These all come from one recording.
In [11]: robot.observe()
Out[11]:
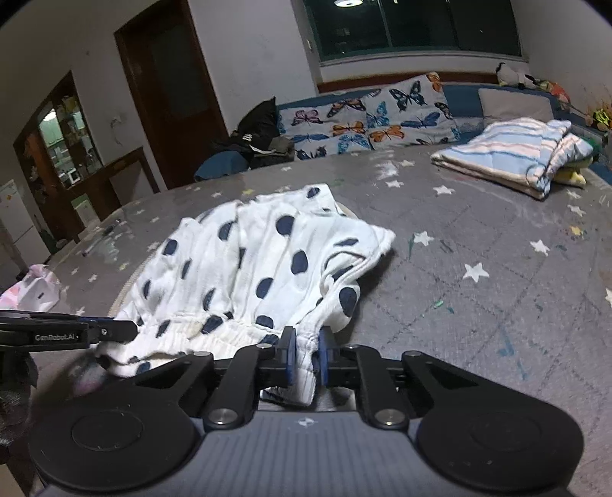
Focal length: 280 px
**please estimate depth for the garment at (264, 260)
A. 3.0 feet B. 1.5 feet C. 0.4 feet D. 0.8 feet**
D

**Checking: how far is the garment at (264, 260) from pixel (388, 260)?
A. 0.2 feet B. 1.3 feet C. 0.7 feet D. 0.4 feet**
D

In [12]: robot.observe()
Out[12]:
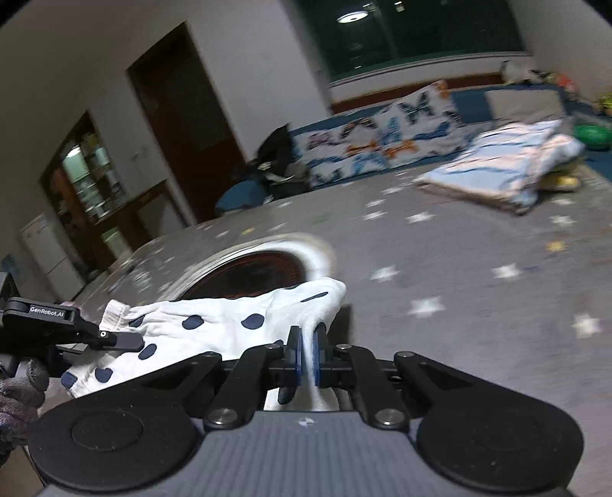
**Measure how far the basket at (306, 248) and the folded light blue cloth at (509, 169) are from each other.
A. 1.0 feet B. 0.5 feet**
A

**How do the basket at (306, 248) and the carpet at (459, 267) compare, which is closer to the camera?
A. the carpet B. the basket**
A

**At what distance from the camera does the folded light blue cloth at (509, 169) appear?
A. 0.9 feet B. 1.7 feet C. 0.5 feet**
A

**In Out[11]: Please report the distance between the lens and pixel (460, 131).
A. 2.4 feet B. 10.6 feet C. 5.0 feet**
C

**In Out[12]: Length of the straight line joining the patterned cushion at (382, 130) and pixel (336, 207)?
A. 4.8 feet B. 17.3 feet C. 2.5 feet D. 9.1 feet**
A

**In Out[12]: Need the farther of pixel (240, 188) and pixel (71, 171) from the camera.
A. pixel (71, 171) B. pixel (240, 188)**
A

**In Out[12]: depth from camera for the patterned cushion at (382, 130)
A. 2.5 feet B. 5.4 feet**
B

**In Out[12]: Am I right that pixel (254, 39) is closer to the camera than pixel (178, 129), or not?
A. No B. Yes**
B

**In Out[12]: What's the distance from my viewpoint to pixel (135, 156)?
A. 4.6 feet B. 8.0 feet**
B

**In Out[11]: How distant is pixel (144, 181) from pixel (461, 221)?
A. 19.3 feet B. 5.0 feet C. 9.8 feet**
C

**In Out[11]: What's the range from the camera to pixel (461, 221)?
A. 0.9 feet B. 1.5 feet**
A

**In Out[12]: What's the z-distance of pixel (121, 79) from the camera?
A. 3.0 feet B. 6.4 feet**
B

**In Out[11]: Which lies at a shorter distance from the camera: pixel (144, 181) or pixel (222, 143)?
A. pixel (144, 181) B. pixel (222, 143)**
B

